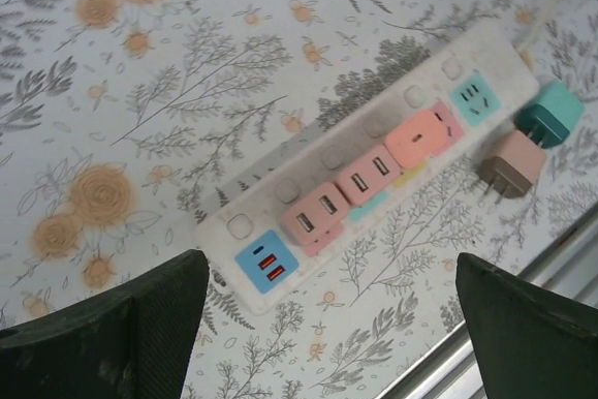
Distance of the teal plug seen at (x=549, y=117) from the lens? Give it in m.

The teal plug seen at (x=549, y=117) sits 0.346 metres from the camera.

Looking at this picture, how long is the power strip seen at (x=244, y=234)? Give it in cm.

The object referred to as the power strip seen at (x=244, y=234) is roughly 29.6 centimetres long.

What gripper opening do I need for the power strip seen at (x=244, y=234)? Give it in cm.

The width across the power strip seen at (x=244, y=234) works out to 7.6 centimetres.

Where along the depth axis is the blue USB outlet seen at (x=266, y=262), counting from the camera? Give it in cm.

The depth of the blue USB outlet seen at (x=266, y=262) is 28.7 centimetres.

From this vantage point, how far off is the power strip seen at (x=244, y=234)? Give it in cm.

The power strip seen at (x=244, y=234) appears at a camera distance of 28.5 centimetres.

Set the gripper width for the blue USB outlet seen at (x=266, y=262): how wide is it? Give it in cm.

The blue USB outlet seen at (x=266, y=262) measures 3.4 centimetres across.

